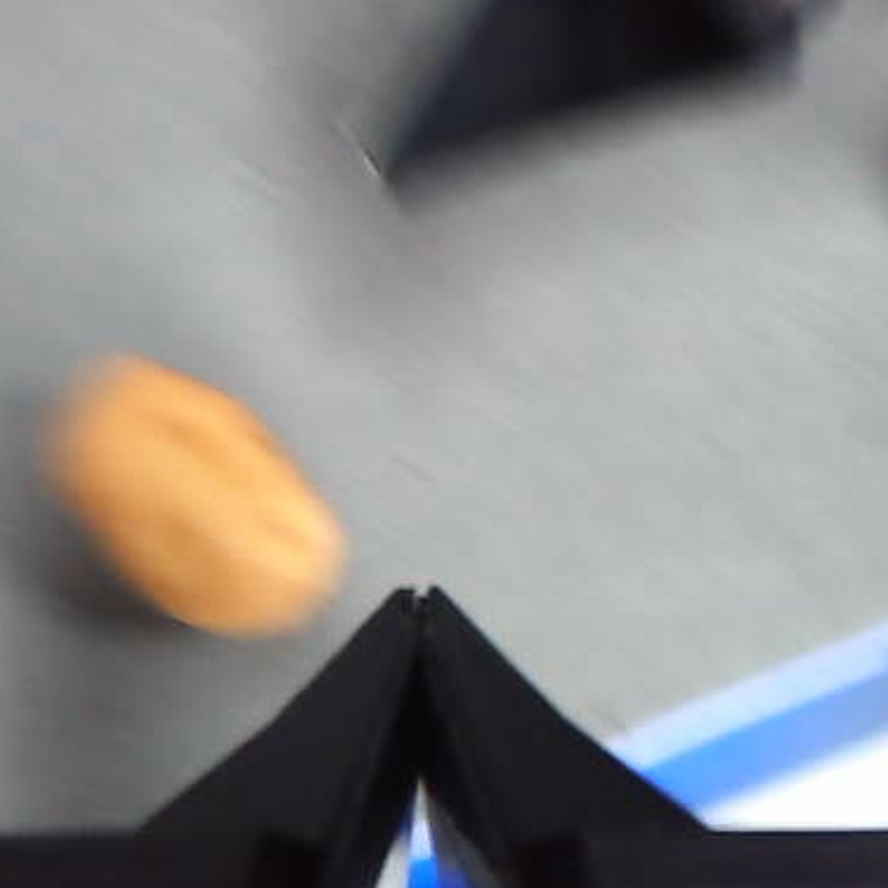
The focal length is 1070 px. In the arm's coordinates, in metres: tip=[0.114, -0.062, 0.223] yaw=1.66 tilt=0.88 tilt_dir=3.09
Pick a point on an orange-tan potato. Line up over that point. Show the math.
Orange-tan potato: at (192, 499)
Going straight down, the gripper lands at: (293, 875)
Offset right in the image ≈ -0.038 m
Offset up in the image ≈ 0.092 m
Image right, in the arm's axes = (cos(yaw), sin(yaw)) = (cos(1.66), sin(1.66)) = (-0.089, 0.996)
Image up, in the arm's axes = (-sin(yaw), cos(yaw)) = (-0.996, -0.089)
Move = offset right × image right + offset up × image up = -0.038 × (-0.089, 0.996) + 0.092 × (-0.996, -0.089) = (-0.088, -0.046) m
New position = tip + move = (0.114, -0.062) + (-0.088, -0.046) = (0.026, -0.108) m
Distance to move = √((-0.088)² + (-0.046)²) = 0.099 m
Already lined up (within 0.02 m)? 0.099 ≥ 0.02, so no
